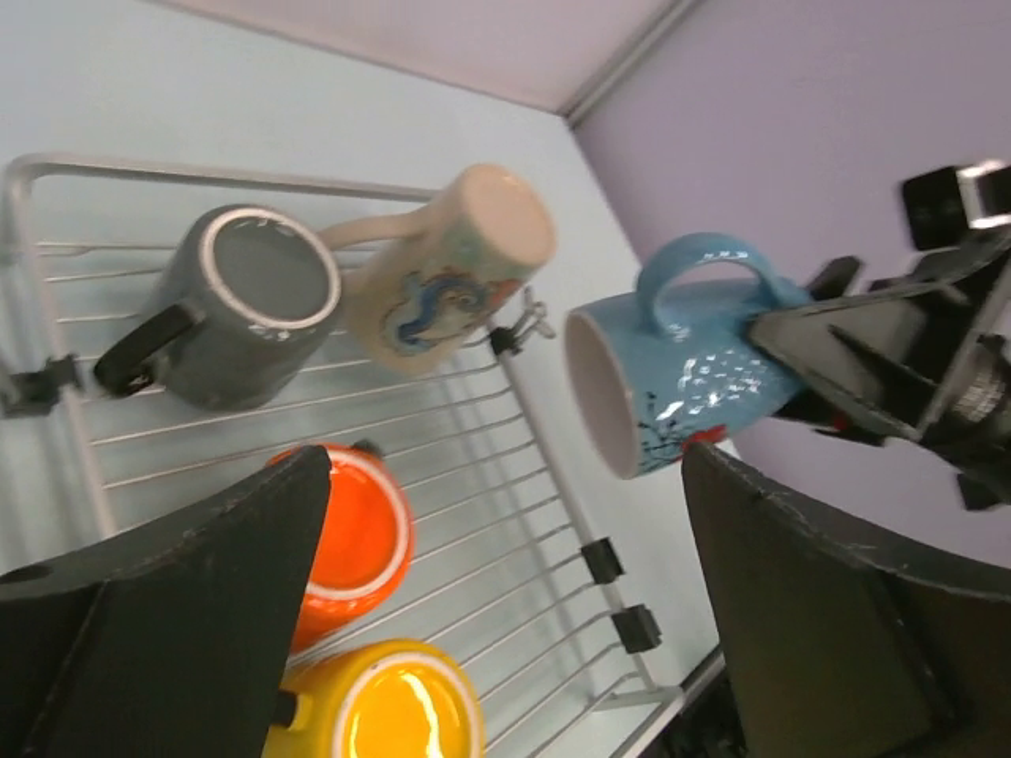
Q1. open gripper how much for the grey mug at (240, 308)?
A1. Around 0.079 m, I'd say.

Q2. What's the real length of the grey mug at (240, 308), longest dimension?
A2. My estimate is 0.114 m.

